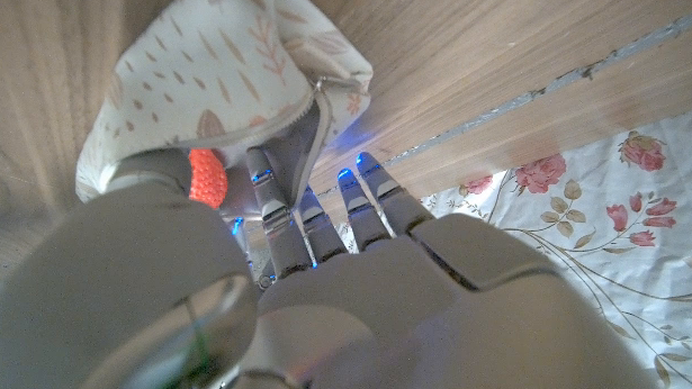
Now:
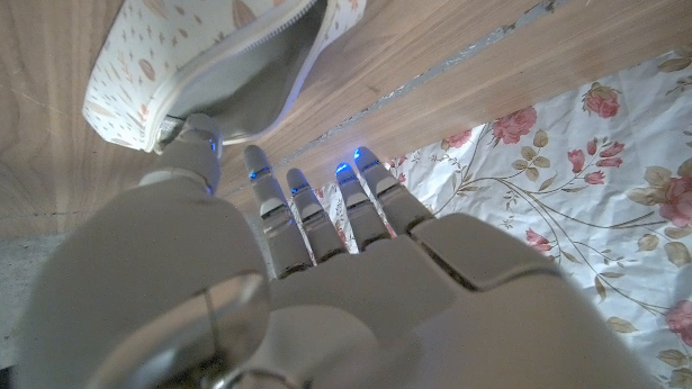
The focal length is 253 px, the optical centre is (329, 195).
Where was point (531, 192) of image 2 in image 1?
[565, 250]
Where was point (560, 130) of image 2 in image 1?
[596, 182]
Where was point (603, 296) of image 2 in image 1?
[667, 382]
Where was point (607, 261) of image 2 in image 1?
[668, 340]
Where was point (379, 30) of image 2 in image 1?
[390, 103]
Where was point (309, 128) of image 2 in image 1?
[317, 184]
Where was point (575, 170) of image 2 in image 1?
[617, 228]
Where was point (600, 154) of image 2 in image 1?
[646, 212]
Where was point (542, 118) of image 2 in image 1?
[573, 167]
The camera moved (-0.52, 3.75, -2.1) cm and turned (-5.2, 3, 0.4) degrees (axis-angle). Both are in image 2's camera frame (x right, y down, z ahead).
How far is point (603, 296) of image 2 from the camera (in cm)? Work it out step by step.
Same point in image 1: (667, 382)
Lens distortion: small, but non-square pixels can throw off triangulation
Estimated depth: about 33.8 cm
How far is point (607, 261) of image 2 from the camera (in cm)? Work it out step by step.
Same point in image 1: (668, 340)
Lens distortion: small, but non-square pixels can throw off triangulation
Estimated depth: about 33.3 cm
